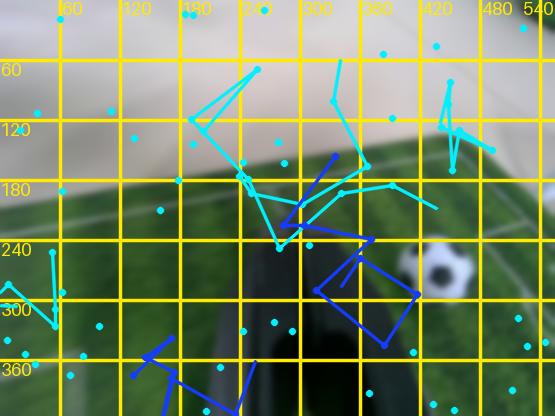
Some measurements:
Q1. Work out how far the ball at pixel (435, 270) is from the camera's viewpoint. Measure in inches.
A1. 4.5 inches, roughly.

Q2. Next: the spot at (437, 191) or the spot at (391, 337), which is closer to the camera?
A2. It's the spot at (391, 337).

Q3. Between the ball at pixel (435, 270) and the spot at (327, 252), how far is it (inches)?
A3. roughly 2.3 inches

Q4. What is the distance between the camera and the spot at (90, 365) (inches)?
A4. Close to 3.7 inches.

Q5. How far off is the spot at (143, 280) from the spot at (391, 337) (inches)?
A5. The distance is about 3.2 inches.

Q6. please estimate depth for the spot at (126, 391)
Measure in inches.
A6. 3.6 inches, roughly.

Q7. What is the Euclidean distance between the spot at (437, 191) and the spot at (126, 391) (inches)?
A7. About 5.8 inches, straight-line.

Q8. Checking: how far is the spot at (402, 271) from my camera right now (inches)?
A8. Close to 4.8 inches.

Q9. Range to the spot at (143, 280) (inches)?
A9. I'd estimate 4.4 inches.

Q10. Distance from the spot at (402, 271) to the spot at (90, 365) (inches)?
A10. Just about 4.1 inches.

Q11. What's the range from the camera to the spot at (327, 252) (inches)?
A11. Maybe 2.9 inches.

